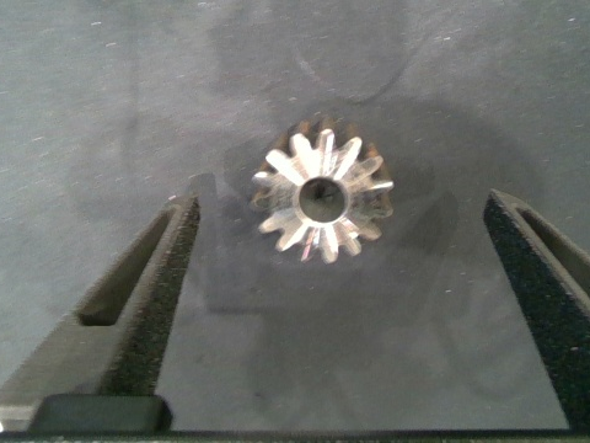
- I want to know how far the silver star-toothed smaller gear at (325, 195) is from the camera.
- 122 mm
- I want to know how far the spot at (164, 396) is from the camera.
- 192 mm
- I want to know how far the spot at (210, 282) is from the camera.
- 164 mm
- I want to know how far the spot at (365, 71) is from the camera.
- 127 mm
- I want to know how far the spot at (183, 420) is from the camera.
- 197 mm
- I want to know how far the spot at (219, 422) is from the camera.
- 196 mm
